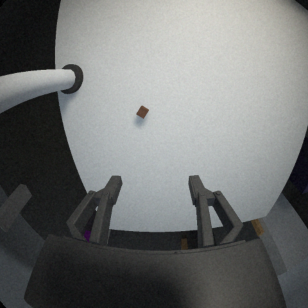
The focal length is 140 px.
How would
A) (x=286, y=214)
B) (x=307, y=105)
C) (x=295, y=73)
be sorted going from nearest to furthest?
1. (x=295, y=73)
2. (x=307, y=105)
3. (x=286, y=214)

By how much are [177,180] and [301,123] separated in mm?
571

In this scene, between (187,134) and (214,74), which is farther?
(187,134)

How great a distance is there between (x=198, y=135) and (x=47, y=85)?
1.343ft

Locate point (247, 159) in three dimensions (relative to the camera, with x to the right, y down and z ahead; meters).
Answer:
(0.332, 0.022, 0.414)

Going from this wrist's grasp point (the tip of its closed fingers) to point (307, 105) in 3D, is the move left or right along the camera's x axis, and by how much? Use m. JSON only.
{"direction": "right", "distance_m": 0.606}

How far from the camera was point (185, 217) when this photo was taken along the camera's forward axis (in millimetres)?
572

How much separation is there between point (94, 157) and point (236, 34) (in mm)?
582

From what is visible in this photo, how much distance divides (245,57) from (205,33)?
133mm

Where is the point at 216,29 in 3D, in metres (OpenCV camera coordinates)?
(0.155, -0.332, 0.233)

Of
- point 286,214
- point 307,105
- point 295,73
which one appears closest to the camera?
point 295,73

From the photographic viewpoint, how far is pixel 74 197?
175.8 cm

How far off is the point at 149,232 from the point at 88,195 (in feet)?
7.569

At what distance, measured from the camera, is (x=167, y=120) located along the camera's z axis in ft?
1.218

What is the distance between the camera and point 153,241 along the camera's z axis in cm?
221.3

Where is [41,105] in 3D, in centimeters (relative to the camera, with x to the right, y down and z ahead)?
(-127.0, -52.9, 112.3)

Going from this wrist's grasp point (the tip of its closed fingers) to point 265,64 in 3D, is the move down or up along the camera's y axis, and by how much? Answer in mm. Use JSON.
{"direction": "up", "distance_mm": 302}

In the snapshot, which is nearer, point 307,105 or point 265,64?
point 265,64

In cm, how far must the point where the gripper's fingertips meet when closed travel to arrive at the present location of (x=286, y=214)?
216.1

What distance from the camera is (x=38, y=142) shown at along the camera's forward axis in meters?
1.349

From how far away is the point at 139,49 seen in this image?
282 millimetres

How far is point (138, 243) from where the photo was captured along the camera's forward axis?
2.311 meters

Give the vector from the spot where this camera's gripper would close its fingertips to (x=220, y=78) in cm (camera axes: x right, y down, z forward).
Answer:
(17.5, -23.1, 16.0)

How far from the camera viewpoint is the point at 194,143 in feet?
1.308

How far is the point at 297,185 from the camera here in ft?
2.150

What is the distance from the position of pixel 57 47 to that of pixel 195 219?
0.864m
